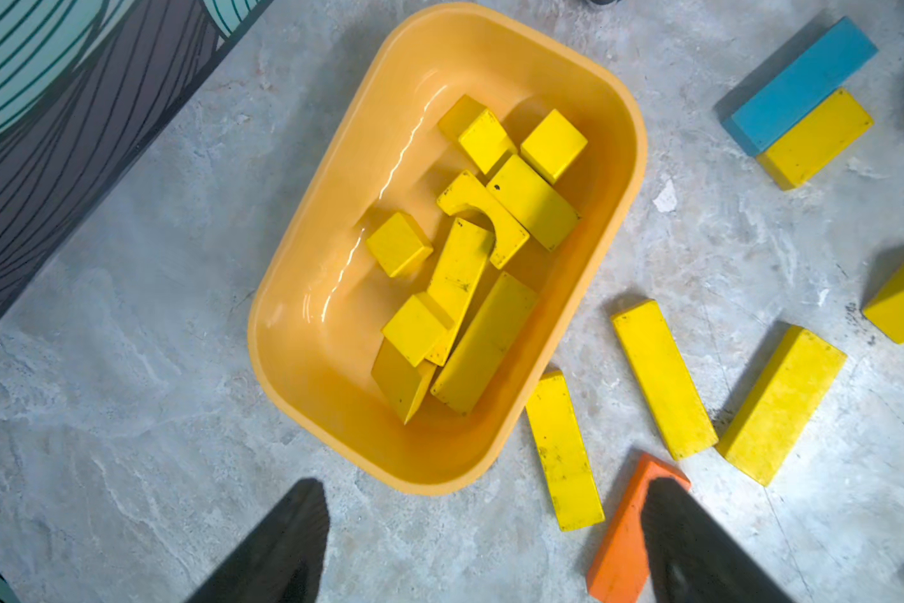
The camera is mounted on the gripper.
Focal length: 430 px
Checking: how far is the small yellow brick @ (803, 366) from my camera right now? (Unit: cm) 26.1 cm
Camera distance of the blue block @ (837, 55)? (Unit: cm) 26.6 cm
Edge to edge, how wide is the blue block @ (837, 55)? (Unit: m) 0.028 m
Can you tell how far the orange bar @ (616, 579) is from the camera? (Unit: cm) 26.9 cm
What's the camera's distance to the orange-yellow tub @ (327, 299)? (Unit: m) 0.305 m
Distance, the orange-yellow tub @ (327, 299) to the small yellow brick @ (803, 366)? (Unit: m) 0.310 m
